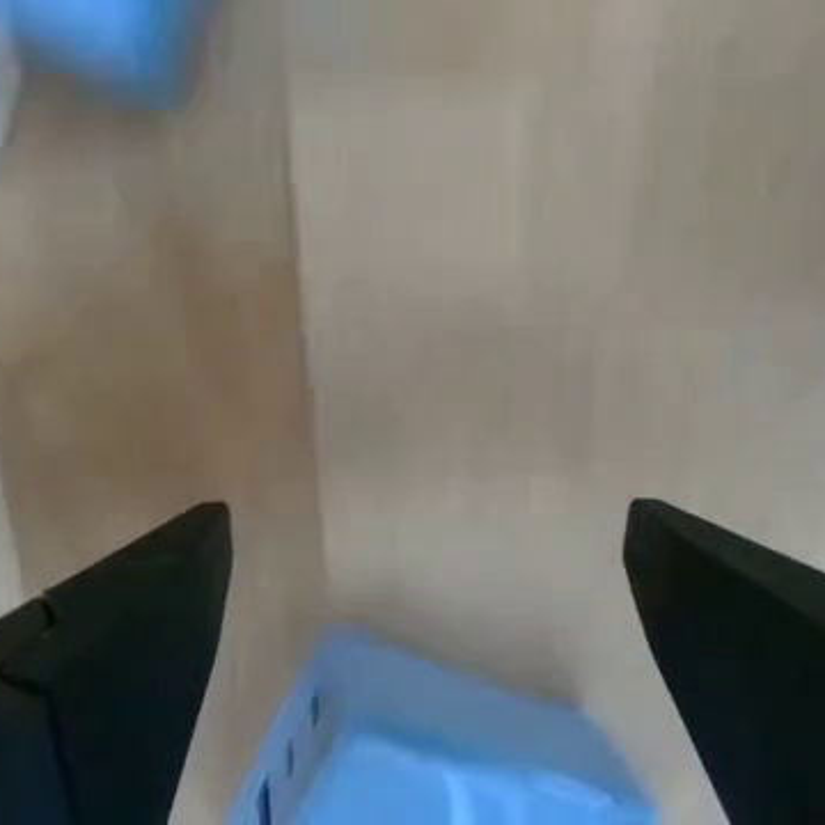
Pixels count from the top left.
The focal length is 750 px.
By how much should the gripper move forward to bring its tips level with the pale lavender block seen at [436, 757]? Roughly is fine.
1 centimetre
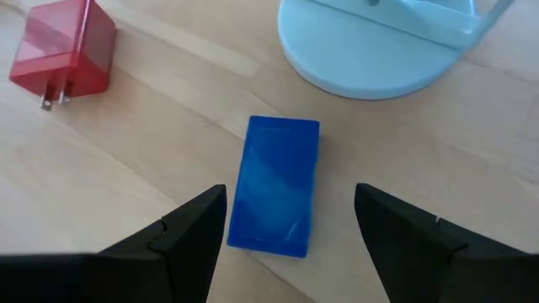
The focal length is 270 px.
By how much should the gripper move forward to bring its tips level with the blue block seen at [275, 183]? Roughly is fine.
1 centimetre
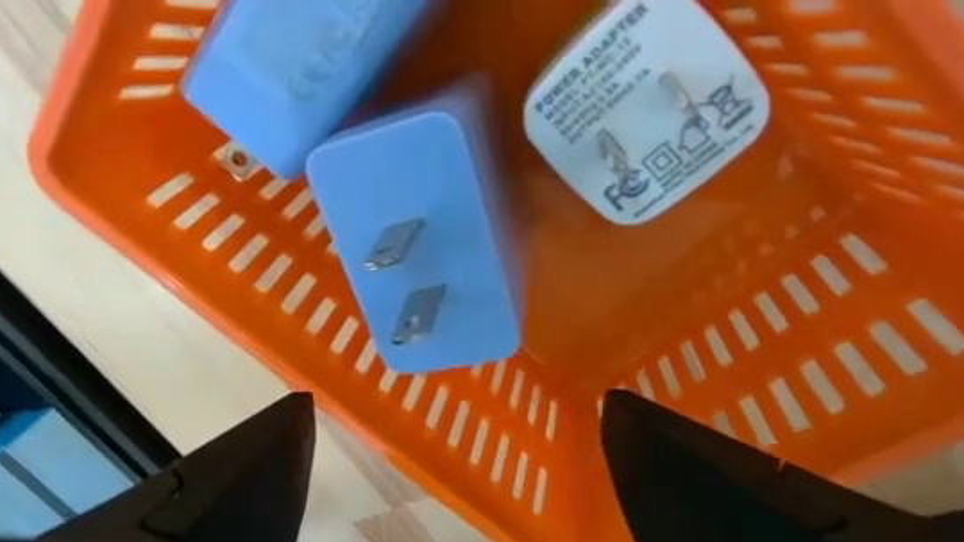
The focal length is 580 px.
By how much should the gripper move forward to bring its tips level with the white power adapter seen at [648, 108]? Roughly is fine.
2 centimetres
